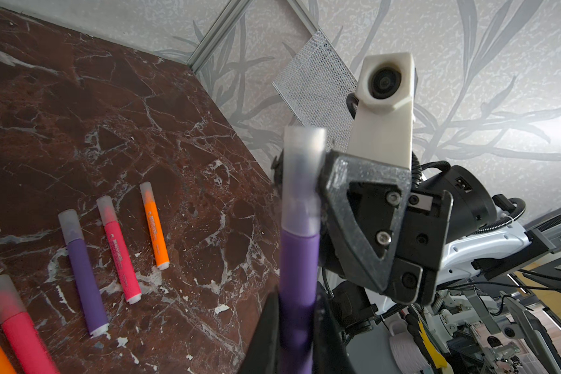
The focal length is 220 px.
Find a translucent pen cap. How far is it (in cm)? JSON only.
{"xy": [69, 220], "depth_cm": 25.1}
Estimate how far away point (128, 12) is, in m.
0.505
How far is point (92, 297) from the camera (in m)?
0.231
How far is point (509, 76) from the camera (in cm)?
57.3
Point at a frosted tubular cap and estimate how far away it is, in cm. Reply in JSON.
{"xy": [303, 139], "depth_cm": 7.2}
